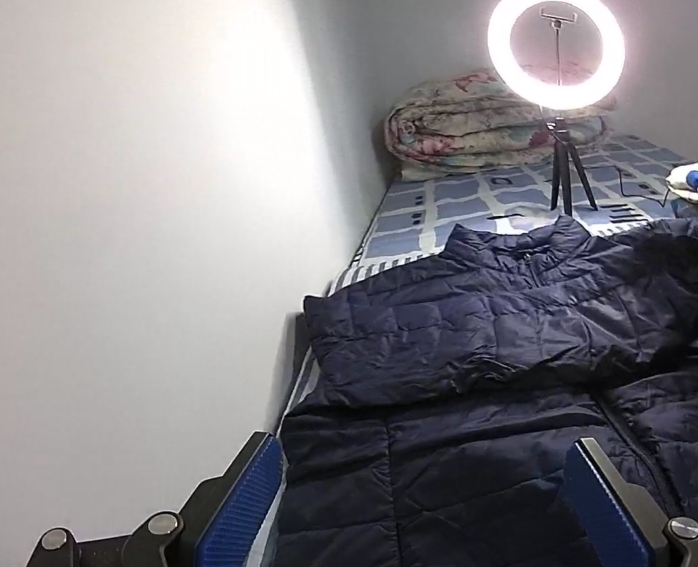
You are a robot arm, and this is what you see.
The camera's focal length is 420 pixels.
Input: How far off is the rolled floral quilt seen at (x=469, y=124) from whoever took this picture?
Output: 113.0 centimetres
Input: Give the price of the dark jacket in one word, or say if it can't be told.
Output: Unknown
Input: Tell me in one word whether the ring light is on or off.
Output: On
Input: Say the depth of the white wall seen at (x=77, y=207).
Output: 25.2 centimetres
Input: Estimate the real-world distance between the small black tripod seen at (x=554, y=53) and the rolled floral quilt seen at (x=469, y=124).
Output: 53.0 centimetres
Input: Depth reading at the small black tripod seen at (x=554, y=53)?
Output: 60.2 centimetres
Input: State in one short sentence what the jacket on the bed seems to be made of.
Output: It seems to be made of quilted, slightly shiny synthetic fabric.
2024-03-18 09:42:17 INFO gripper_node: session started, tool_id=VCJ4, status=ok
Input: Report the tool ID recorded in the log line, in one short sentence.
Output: The tool ID is VCJ4.
